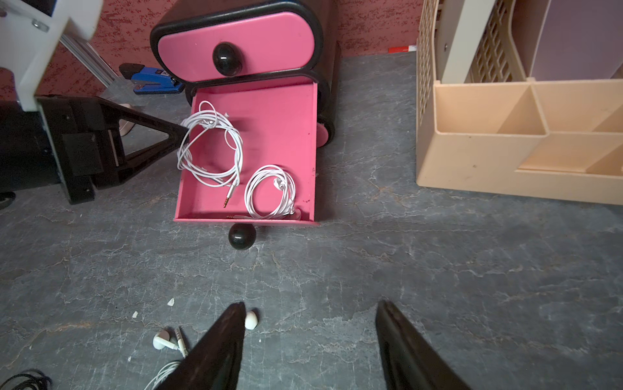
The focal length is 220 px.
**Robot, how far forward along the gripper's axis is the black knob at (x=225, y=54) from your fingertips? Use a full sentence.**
The axial distance from the jaws to the black knob at (x=225, y=54) is 0.189 meters.

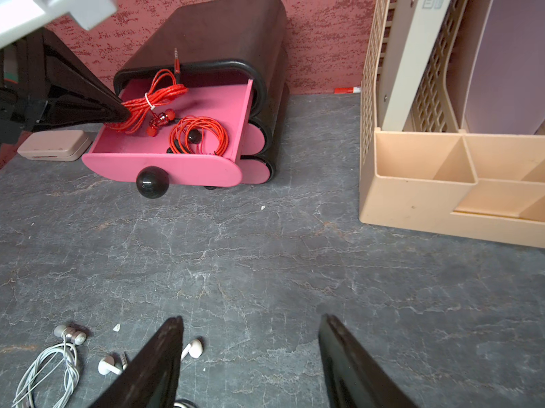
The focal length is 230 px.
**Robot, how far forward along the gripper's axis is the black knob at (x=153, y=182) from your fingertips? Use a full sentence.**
The axial distance from the jaws to the black knob at (x=153, y=182) is 0.138 meters.

